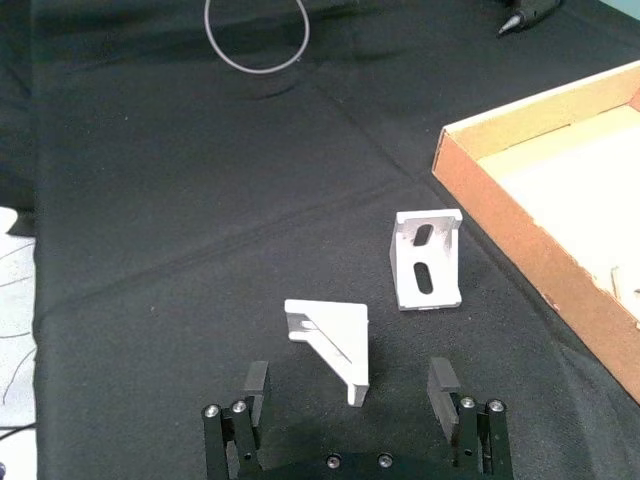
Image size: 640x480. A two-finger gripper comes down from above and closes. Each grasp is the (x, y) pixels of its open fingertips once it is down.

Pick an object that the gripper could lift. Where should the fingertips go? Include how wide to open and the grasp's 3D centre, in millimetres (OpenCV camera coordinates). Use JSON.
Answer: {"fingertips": [[313, 294], [383, 431]], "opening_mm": 78, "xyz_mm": [13, 59, 200]}

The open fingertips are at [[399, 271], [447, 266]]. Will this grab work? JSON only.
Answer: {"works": false, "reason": "too_narrow"}

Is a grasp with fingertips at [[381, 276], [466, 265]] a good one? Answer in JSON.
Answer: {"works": true}

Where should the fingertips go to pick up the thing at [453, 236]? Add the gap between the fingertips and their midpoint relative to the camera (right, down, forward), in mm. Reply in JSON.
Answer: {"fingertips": [[374, 273], [471, 265]], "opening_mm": 57, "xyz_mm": [60, 16, 227]}

